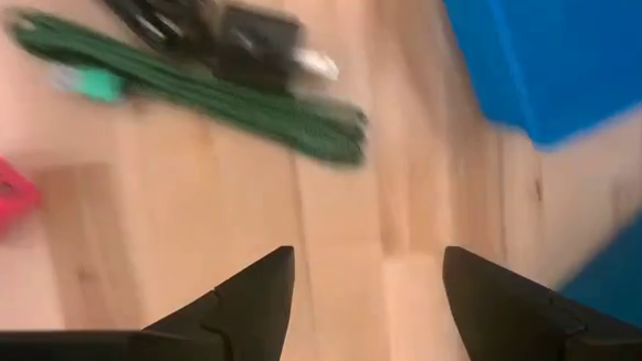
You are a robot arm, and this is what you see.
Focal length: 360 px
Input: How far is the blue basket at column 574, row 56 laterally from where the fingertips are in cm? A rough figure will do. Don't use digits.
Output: Right: thirteen centimetres.
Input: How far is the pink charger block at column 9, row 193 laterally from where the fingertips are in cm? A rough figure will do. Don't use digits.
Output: Left: sixteen centimetres.
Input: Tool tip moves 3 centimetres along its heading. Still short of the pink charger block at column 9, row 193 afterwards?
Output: Yep.
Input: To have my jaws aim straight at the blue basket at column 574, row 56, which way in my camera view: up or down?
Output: Up.
